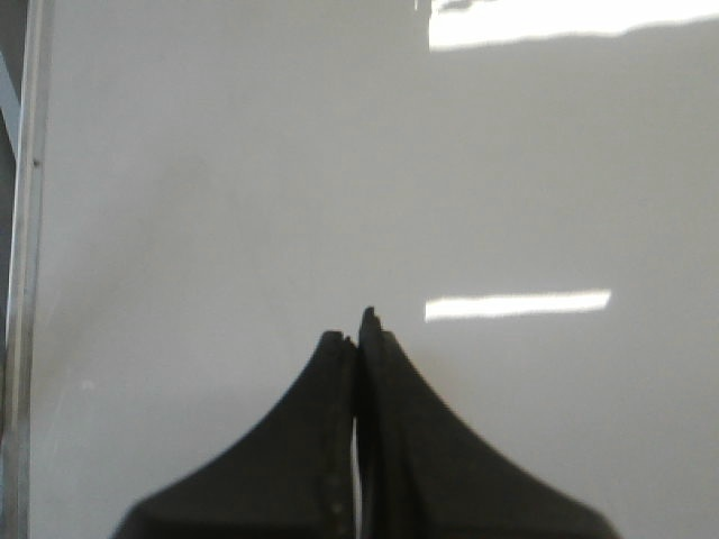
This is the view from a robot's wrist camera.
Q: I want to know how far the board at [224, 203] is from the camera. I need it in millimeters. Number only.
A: 441
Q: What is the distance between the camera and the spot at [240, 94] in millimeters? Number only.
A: 457
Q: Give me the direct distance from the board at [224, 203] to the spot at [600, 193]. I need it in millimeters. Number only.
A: 293
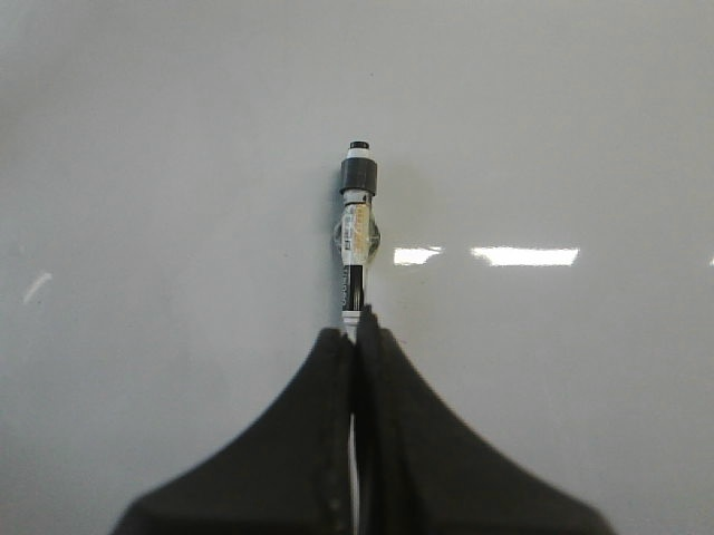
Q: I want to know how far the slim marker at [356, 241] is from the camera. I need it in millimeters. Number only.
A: 343
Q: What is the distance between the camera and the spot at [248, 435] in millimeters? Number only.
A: 77
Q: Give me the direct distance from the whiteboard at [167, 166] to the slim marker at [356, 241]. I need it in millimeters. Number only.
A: 145
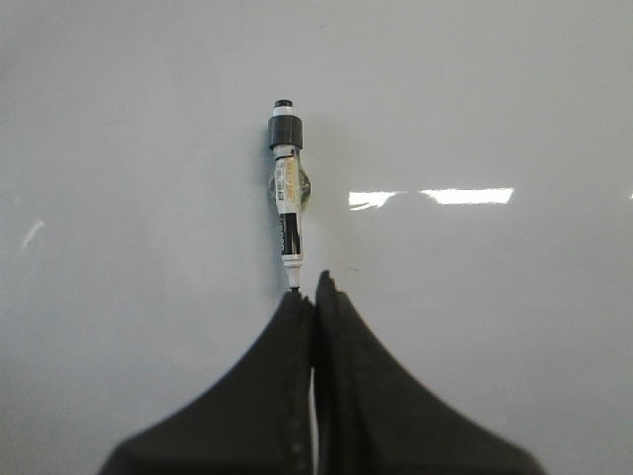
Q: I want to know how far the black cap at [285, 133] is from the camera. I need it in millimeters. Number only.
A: 336
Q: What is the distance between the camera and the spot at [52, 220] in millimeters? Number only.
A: 367
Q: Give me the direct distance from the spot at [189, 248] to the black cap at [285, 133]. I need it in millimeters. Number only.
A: 113
